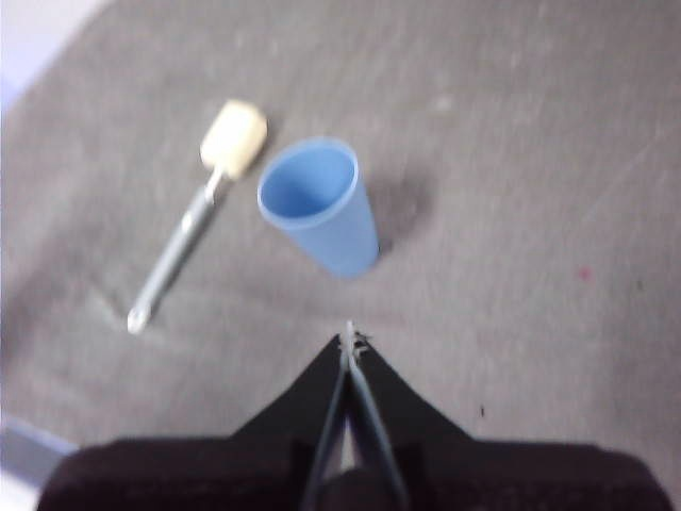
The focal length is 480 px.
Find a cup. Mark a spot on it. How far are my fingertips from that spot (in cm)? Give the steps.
Where the fingertips would meet: at (348, 346), depth ≈ 13.4 cm
Cup: at (311, 191), depth ≈ 42.1 cm
Ahead = object depth - fingertip depth = 42.1 - 13.4 = 28.7 cm
Right of the fingertips ≈ -3.3 cm
Down from the fingertips ≈ -8.1 cm
Distance = sqrt(ahead^2 + right^2 + down^2) = sqrt(28.7^2 + (-3.3)^2 + (-8.1)^2) = 30.0 cm
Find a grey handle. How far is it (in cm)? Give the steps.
Pixel: (199, 210)
Edge pixels: (130, 331), (210, 190)
Apparent size = sqrt((210 - 130)^2 + (331 - 190)^2) = 162 px
True size ≈ 16.9 cm
Depth = focal length * true size / apparent size = 480 * 16.9 / 162 = 50.1 cm
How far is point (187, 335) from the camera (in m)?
0.46
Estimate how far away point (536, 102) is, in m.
0.46
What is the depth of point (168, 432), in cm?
41.3
